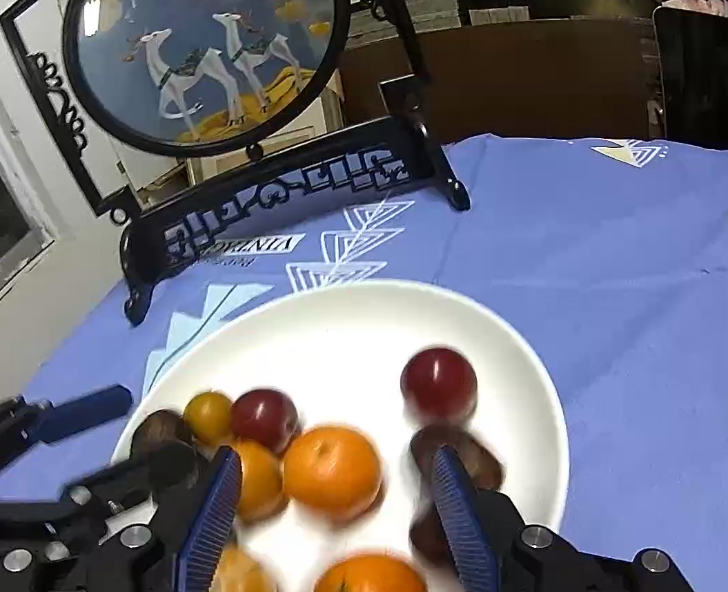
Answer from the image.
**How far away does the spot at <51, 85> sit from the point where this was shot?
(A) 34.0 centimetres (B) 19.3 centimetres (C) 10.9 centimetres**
A

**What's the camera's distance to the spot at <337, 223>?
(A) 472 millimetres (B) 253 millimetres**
A

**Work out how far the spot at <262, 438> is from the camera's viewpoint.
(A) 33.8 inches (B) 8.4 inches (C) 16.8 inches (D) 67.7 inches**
B

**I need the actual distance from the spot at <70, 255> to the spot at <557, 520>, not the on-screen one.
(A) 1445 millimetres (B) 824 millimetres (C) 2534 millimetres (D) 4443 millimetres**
A

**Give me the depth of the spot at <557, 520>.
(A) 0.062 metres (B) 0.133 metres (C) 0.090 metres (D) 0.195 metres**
B

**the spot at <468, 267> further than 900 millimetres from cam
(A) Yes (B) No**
B

